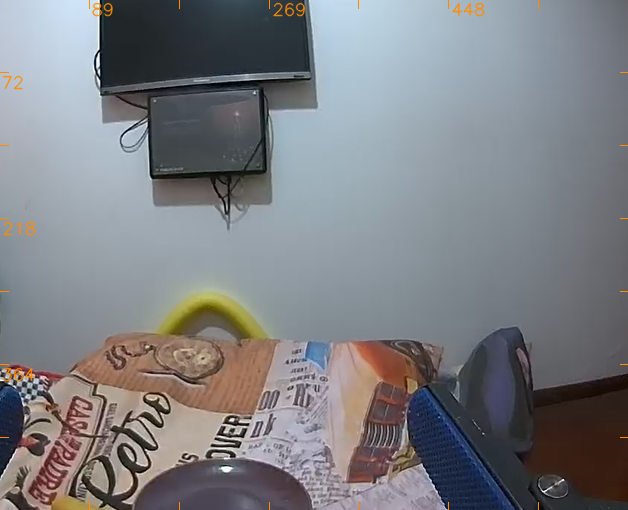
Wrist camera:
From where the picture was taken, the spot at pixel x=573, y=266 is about 1.70 m away.
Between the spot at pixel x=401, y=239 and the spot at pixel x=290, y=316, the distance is 0.48 m.
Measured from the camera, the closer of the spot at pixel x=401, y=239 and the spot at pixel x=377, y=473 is the spot at pixel x=377, y=473.
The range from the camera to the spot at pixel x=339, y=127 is 1.54 m.
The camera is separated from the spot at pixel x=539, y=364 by 1.75 m.
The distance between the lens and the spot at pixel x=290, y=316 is 1.63 m.
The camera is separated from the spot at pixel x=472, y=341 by 1.70 m.
